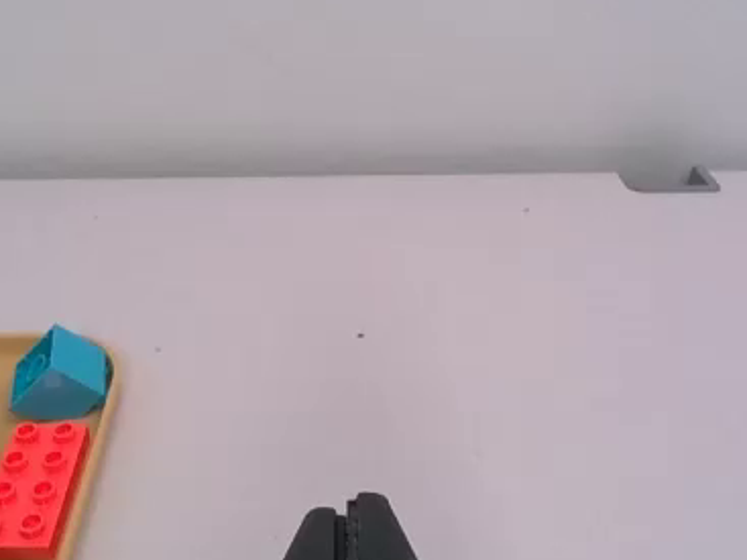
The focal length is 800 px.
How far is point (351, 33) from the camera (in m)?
0.54
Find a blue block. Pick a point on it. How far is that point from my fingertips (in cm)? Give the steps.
Where the fingertips would meet: pixel (347, 544), depth ≈ 9.5 cm
Blue block: pixel (66, 371), depth ≈ 35.0 cm
Ahead = object depth − fingertip depth = 35.0 − 9.5 = 25.5 cm
Right of the fingertips ≈ -12.3 cm
Down from the fingertips ≈ 1.6 cm
Straight-line distance = √(ahead² + right² + down²) = √(25.5² + (-12.3)² + 1.6²) = 28.4 cm
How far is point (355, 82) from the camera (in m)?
0.56
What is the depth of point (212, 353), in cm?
40.3
